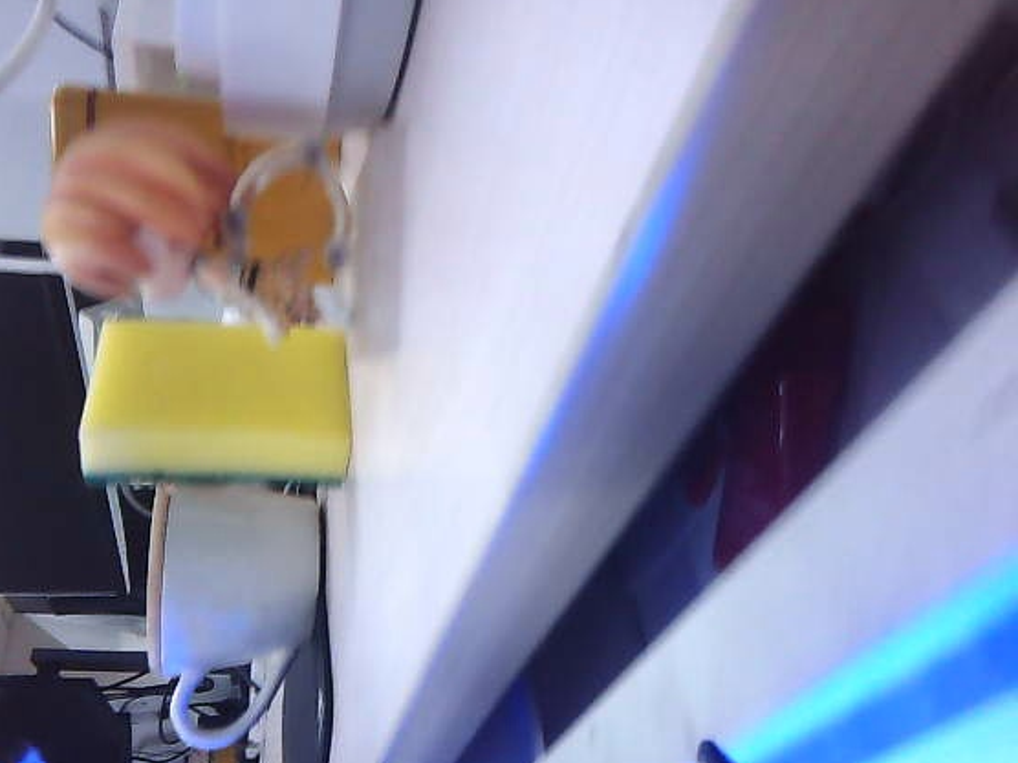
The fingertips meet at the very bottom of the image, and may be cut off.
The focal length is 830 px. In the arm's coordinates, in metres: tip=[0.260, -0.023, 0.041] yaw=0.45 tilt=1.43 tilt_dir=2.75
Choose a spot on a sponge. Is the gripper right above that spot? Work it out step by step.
Sponge: pixel (189, 401)
Spot straight below the gripper: (583, 746)
Offset right in the picture ≈ -0.220 m
Offset up in the picture ≈ 0.105 m
Picture right, in the arm's axes = (cos(yaw), sin(yaw)) = (cos(0.45), sin(0.45)) = (0.900, 0.435)
Picture up, in the arm's axes = (-sin(yaw), cos(yaw)) = (-0.435, 0.900)
Move = offset right · picture right + offset up · picture up = -0.220 · (0.900, 0.435) + 0.105 · (-0.435, 0.900) = (-0.244, -0.001) m
New position = tip + move = (0.260, -0.023) + (-0.244, -0.001) = (0.016, -0.024) m
Distance to move = √((-0.244)² + (-0.001)²) = 0.244 m
Lined up (within 0.02 m)? 0.244 ≥ 0.02, so no
